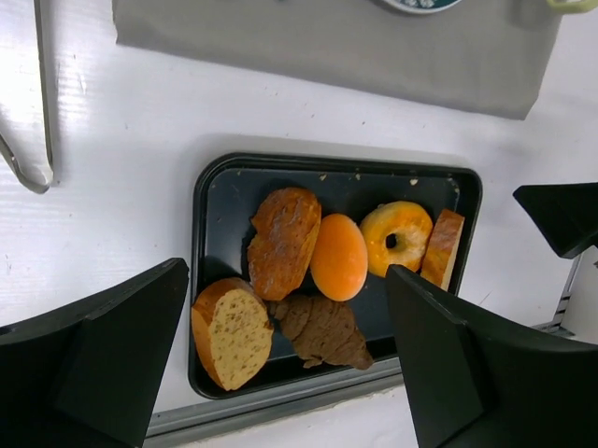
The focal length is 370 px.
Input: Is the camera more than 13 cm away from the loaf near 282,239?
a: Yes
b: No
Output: a
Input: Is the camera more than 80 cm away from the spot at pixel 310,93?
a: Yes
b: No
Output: b
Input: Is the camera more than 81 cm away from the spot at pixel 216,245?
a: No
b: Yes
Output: a
